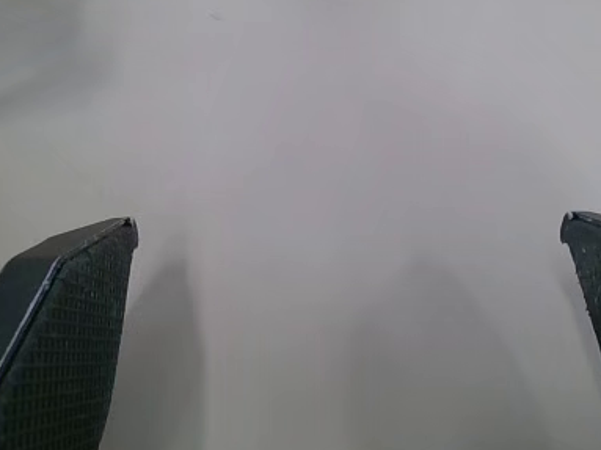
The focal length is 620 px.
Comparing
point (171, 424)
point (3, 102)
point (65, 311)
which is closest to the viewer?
point (65, 311)

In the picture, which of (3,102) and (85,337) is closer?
(85,337)

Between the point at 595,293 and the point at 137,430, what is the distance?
7.3cm

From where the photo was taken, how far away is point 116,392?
10.0cm

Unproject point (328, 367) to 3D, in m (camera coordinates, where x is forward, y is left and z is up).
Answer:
(0.108, -0.005, -0.025)

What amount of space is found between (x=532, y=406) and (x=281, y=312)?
0.150ft

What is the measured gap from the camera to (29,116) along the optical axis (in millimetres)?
151

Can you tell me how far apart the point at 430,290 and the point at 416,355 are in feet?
0.051

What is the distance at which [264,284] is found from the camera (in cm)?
12.0

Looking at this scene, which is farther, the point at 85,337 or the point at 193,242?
the point at 193,242

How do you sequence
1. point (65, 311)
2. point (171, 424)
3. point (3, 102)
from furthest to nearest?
point (3, 102) > point (171, 424) > point (65, 311)

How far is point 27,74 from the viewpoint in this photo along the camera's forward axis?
16.3 centimetres

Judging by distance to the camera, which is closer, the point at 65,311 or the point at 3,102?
the point at 65,311

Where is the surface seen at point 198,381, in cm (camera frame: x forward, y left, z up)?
(10.3, 1.7, -2.6)

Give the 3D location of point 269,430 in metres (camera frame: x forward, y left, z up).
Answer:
(0.099, 0.005, -0.033)

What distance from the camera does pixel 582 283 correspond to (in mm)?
98

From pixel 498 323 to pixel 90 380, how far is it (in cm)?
7.4

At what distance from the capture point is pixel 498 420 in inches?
4.02

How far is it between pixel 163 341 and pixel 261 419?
0.022 metres

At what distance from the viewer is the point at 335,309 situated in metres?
0.117

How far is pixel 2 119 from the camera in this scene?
0.489 ft

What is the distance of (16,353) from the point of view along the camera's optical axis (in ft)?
0.203
